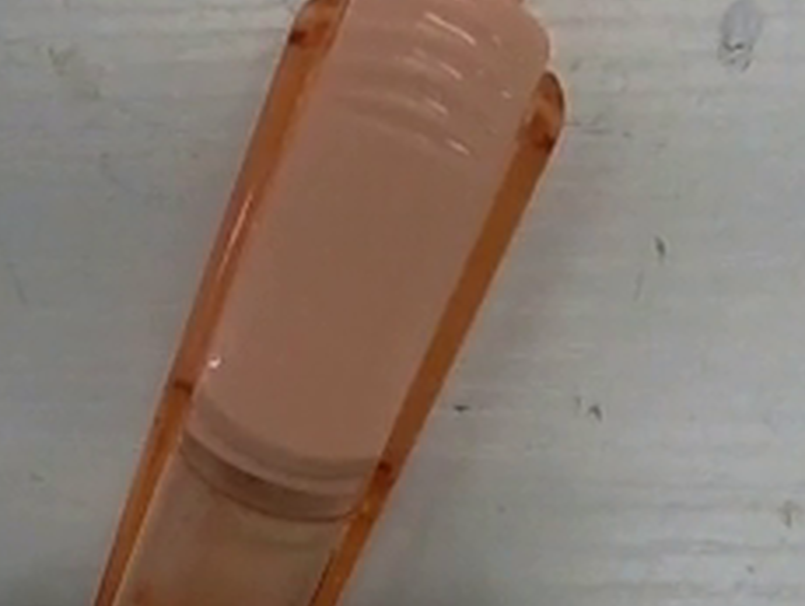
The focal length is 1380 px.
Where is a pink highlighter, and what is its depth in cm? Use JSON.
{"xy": [407, 127], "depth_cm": 12.3}
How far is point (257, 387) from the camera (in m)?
0.130
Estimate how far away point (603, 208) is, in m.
0.137
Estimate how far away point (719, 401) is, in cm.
14.2
